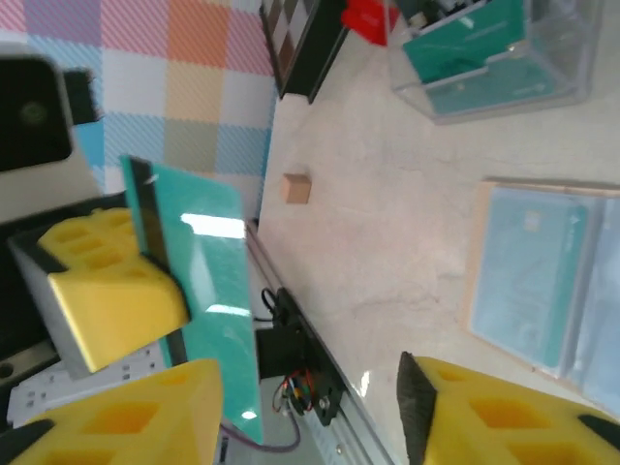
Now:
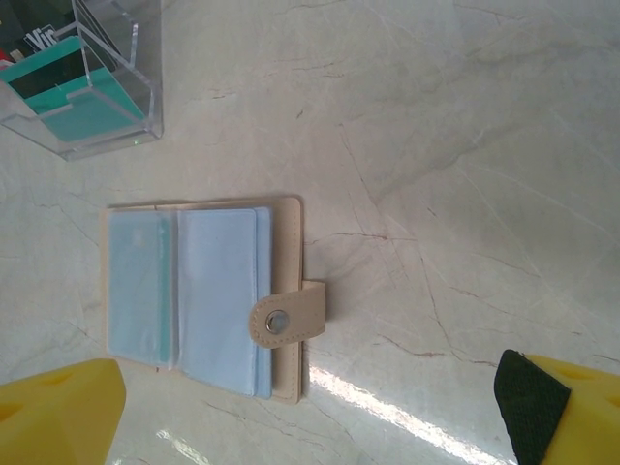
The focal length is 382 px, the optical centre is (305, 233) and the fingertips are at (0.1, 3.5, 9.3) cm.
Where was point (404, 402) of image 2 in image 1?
out of view
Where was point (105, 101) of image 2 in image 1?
[537, 62]
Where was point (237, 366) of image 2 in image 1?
out of view
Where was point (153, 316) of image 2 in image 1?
[542, 313]
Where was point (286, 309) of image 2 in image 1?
out of view
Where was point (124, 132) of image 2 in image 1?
[534, 96]
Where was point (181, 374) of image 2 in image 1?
[572, 389]
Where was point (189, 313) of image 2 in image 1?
[605, 326]
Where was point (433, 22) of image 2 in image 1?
out of view
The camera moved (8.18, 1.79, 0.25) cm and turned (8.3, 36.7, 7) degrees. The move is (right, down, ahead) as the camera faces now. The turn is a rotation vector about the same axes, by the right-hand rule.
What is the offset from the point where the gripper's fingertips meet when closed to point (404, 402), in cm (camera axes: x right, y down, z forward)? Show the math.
In image 1: out of view, so can't triangulate
Estimated depth ≈ 16.7 cm
Right of the camera = (x − centre x) × depth ÷ focal length = (404 − 305) × 16.7 ÷ 382 = 4.3 cm
Down from the camera = (y − centre y) × depth ÷ focal length = (402 − 233) × 16.7 ÷ 382 = 7.4 cm
Offset = (right, down, depth) − fingertips = (4.3, 7.4, 16.7) − (0.1, 3.5, 9.3) = (4.2, 3.9, 7.4) cm
If I closed now, would that point be between the fingertips? no
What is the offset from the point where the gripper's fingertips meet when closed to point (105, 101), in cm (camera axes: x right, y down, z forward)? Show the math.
In image 1: (537, 62)
Lens distortion: small
Corrected for the turn = (537, 62) rotated by (-8.3, -36.7, -7) degrees = (250, 135)
Parallax in x = 250 − 105 = 145 px
Pixels from centre = 250 − 305 = -55 px
Depth = (focal length × move right − pixels from centre × move ahead) ÷ parallax = (382 × 8.18 − (-55) × 0.25) ÷ 145 = (3124.76 − (-13.75)) ÷ 145 = 3138.51 ÷ 145 = 21.6 cm
Right of the camera ≈ -11.5 cm
Down from the camera ≈ -7.6 cm
Offset = (right, down, depth) − fingertips = (-11.5, -7.6, 21.6) − (0.1, 3.5, 9.3) = (-11.6, -11.1, 12.3) cm
If I closed now, would that point be between the fingertips? no
